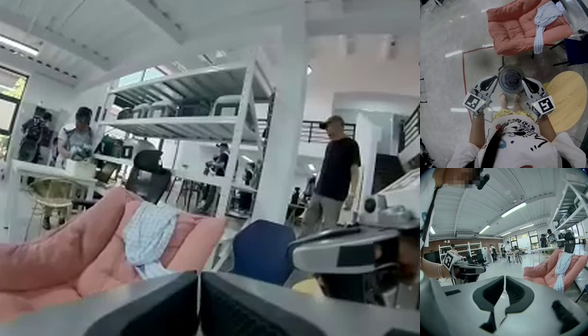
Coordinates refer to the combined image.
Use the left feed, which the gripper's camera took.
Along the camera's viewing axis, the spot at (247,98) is 1.357 m out.
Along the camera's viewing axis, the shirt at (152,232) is 0.791 m out.
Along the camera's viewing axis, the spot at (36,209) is 2.103 m out.
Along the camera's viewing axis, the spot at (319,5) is 1.633 m out.
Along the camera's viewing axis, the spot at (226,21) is 2.246 m out.
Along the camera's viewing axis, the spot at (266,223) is 1.408 m out.
